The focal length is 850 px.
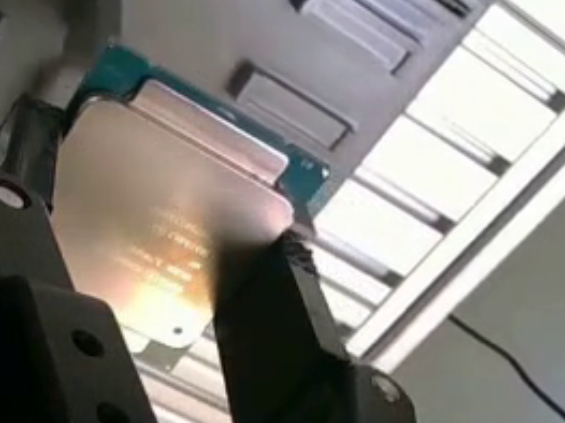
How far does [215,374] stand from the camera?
18.98 inches

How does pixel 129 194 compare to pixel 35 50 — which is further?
pixel 35 50

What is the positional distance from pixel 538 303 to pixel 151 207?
154.4 centimetres

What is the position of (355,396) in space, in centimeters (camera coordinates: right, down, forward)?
(0.9, 2.5, 11.7)

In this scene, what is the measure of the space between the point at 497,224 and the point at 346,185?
85mm

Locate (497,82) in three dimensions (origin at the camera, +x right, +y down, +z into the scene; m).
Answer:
(0.098, -0.060, 0.421)

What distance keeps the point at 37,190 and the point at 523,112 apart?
350 millimetres

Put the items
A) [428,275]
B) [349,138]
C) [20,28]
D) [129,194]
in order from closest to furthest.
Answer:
[129,194], [20,28], [349,138], [428,275]

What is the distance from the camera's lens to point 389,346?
0.490m

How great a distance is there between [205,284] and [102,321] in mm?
64

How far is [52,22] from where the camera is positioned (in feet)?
1.178

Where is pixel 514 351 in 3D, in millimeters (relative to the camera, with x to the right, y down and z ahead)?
(419, 259, 1653)

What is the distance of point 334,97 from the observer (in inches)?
15.73

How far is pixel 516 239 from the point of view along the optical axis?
1.527ft

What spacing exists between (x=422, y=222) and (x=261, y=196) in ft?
1.043

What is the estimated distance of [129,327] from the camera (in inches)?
6.02

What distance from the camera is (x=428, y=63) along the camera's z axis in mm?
401

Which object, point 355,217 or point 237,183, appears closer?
point 237,183

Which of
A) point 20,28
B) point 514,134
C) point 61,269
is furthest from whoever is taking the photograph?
point 514,134

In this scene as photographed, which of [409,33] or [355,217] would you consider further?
[355,217]

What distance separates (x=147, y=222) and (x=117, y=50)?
0.030 m

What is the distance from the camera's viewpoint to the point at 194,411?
1.619 ft

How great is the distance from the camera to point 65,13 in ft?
1.174
